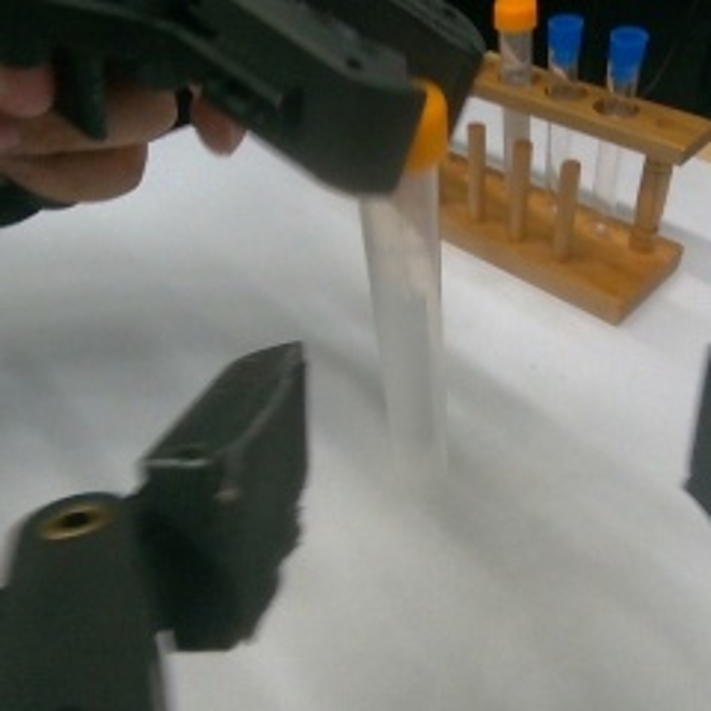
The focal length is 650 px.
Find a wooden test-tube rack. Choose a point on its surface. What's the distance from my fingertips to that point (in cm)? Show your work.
Where the fingertips would meet: pixel (488, 392), depth ≈ 11.2 cm
Wooden test-tube rack: pixel (596, 259), depth ≈ 34.9 cm
Forward = object depth - fingertip depth = 34.9 - 11.2 = 23.7 cm
Right of the fingertips ≈ 7.7 cm
Down from the fingertips ≈ -5.8 cm
Total distance = √(forward² + right² + down²) = √(23.7² + 7.7² + (-5.8)²) = 25.6 cm
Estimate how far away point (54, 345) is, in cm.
33.0
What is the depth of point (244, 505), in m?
0.071
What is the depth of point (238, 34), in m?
0.102
